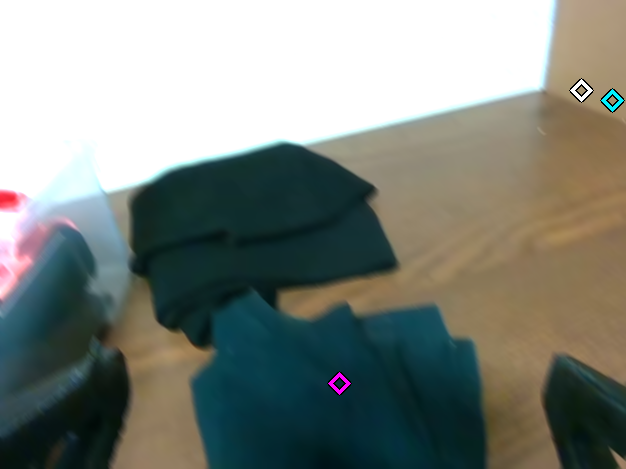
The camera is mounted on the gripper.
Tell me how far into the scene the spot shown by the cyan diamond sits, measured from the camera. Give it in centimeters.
53.0
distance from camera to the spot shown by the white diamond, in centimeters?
57.7
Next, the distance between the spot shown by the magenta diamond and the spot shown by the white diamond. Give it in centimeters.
57.6
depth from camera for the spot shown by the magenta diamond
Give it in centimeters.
24.0
